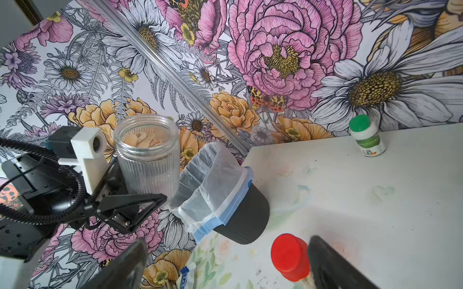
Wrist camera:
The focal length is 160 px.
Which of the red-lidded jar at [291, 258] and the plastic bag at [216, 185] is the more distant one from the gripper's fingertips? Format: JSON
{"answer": "plastic bag"}
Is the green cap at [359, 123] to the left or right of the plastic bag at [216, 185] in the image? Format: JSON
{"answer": "right"}
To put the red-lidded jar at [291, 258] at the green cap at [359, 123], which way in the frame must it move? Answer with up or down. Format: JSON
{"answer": "up"}
